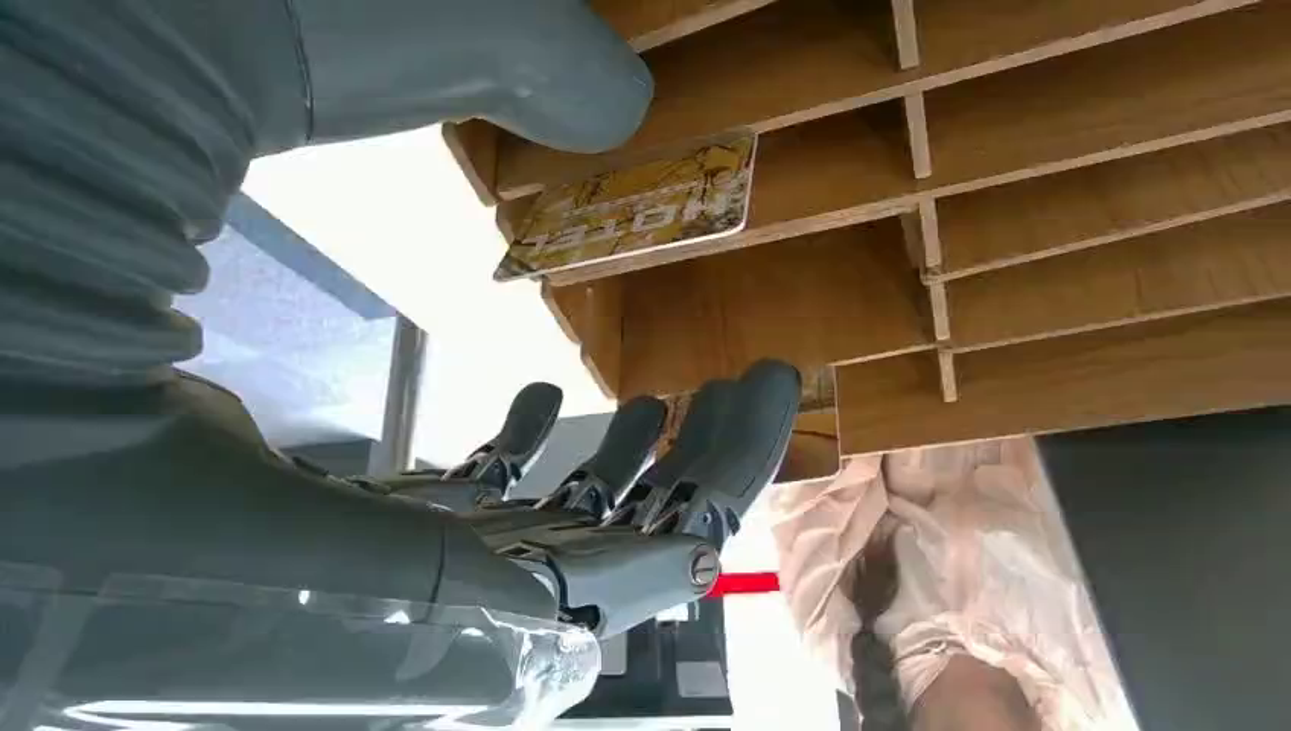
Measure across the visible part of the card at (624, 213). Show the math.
Physical span ≈ 5.6 cm
Endpoints: (508, 248), (752, 176)
Span in pixels = √((752 − 508)² + (248 − 176)²) = 254 px
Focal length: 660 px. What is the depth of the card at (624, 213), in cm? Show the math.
Depth = focal length × physical span ÷ span in pixels = 660 × 5.6 ÷ 254 = 14.6 cm
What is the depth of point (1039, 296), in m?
0.181
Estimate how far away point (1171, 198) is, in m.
0.151
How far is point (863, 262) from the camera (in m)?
0.210
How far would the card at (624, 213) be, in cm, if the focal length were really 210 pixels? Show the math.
Depth = focal length × physical span ÷ span in pixels = 210 × 5.6 ÷ 254 = 4.6 cm
